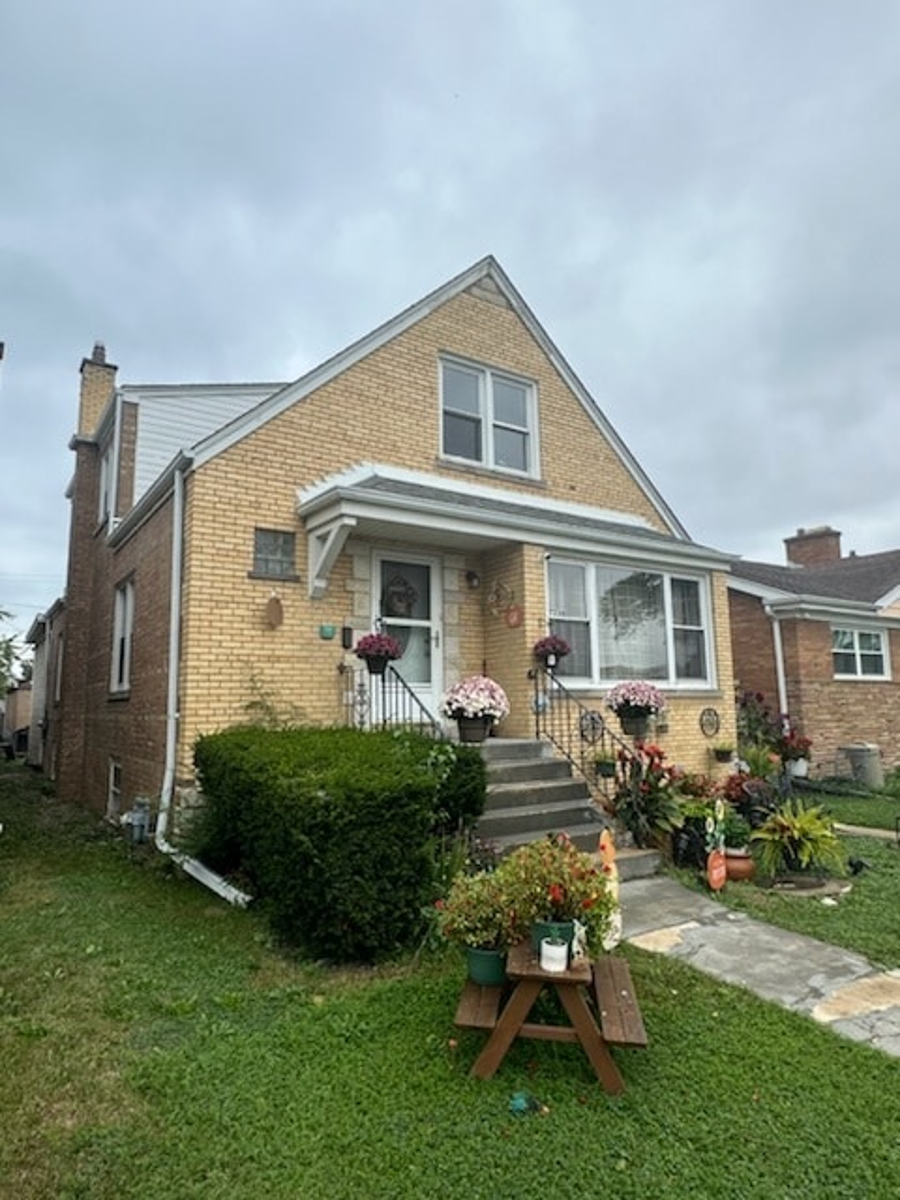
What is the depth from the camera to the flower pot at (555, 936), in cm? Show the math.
Opposite edges: (531, 935), (574, 935)
True span across the line of sight ≈ 20.2 cm
Span in pixels = 574 - 531 = 43 px
Focal length ≈ 690 px
Depth = focal length · true span / span in pixels = 690 · 20.2 / 43 = 324.1 cm
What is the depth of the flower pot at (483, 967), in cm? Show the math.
Opposite edges: (465, 962), (506, 962)
True span across the line of sight ≈ 20.9 cm
Span in pixels = 506 - 465 = 41 px
Depth = focal length · true span / span in pixels = 690 · 20.9 / 41 = 351.7 cm
